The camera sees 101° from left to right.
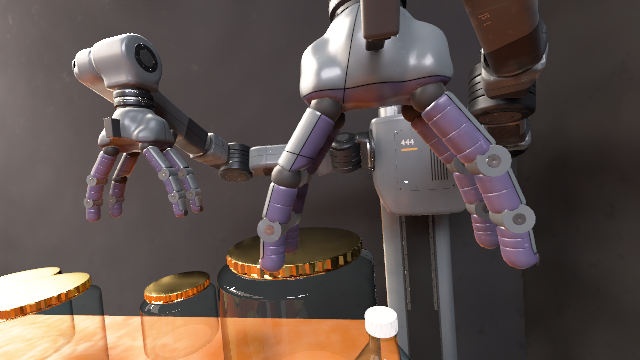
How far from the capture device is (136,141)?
0.436m

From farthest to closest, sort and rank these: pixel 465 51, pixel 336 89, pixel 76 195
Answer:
pixel 76 195 > pixel 465 51 > pixel 336 89

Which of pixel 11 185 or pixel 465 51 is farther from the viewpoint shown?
pixel 11 185

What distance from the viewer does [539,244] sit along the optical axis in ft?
3.501

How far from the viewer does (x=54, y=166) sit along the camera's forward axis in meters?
1.591

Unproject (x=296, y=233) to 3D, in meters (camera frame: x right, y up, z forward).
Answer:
(-0.022, -0.050, 0.246)

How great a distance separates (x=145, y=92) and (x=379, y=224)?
42.91 inches

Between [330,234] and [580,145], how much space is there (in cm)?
89.7

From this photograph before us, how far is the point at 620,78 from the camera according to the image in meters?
0.690

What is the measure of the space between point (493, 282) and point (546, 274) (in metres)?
0.231

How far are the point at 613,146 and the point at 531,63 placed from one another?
654 mm

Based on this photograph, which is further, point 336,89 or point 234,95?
point 234,95

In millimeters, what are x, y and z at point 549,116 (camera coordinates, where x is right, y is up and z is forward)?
(832, 230, 958)

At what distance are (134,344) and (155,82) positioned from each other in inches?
23.83

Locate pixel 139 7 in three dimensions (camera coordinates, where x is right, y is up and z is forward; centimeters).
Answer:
(-98.8, 94.4, 144.6)

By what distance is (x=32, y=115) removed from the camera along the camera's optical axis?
1598mm

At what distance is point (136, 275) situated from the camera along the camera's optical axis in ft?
5.042

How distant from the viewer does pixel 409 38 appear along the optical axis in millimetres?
174

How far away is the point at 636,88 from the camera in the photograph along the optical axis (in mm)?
652

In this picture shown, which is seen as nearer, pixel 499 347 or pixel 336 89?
pixel 336 89

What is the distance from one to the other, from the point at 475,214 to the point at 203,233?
147.9 cm

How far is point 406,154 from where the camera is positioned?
2.517 feet

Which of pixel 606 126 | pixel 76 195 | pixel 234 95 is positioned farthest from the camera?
pixel 76 195
